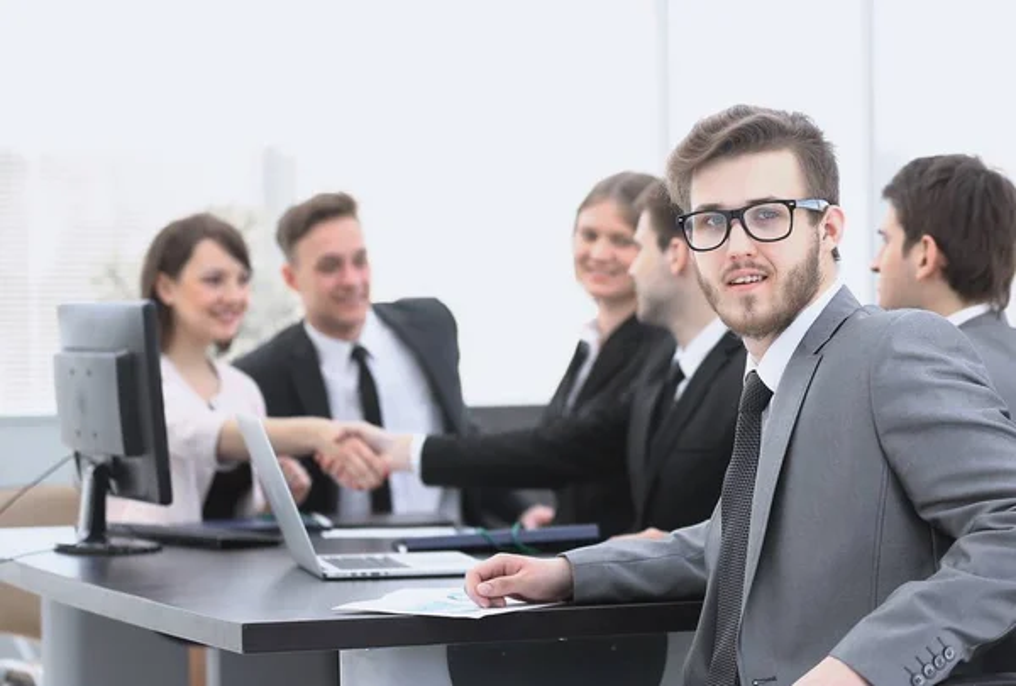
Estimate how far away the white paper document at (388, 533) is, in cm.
381.8
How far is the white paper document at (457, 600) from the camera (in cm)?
240.2
